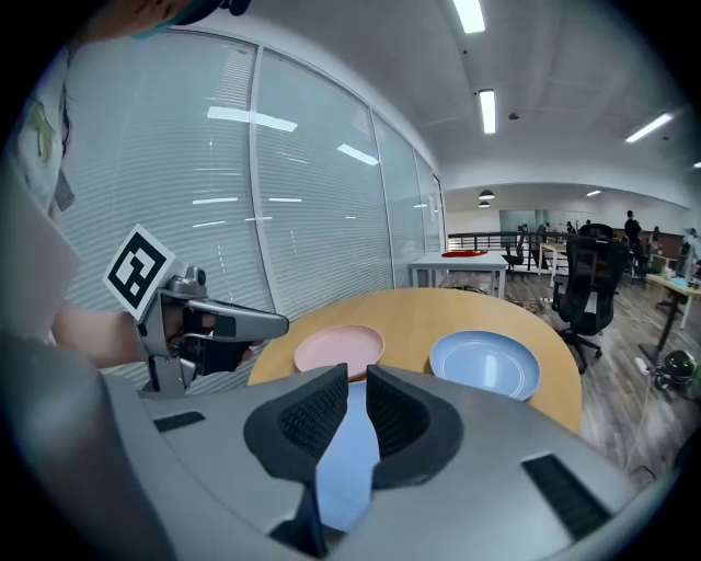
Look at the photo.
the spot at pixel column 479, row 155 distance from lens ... 2.82 meters
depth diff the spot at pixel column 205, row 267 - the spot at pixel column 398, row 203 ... -1.11 meters
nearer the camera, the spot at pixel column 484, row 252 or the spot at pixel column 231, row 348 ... the spot at pixel column 231, row 348
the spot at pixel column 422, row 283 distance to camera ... 2.37 meters
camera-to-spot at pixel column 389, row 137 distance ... 1.46 meters
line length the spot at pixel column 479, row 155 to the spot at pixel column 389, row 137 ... 3.33 meters
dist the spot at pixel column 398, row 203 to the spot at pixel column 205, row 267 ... 1.69 meters
